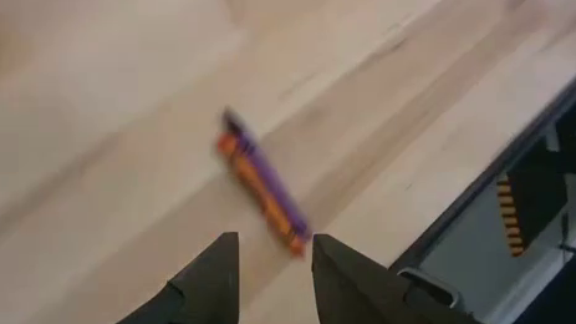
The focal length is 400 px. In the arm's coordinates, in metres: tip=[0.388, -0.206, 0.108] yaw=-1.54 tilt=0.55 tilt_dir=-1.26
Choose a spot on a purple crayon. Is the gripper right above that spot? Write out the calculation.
Purple crayon: at (233, 122)
Where the gripper would land: (153, 182)
Gap right in the picture ~ 0.043 m
Gap up in the picture ~ 0.028 m
Picture right, in the arm's axes = (cos(yaw), sin(yaw)) = (cos(-1.54), sin(-1.54)) = (0.031, -1.000)
Picture up, in the arm's axes = (-sin(yaw), cos(yaw)) = (1.000, 0.031)
Move = gap right * picture right + gap up * picture up = 0.043 * (0.031, -1.000) + 0.028 * (1.000, 0.031) = (0.029, -0.042) m
Target = tip + move = (0.388, -0.206) + (0.029, -0.042) = (0.417, -0.248) m
Distance to move = sqrt(0.029**2 + (-0.042)**2) = 0.051 m
Lined up (within 0.02 m)? 0.051 >= 0.02, so no
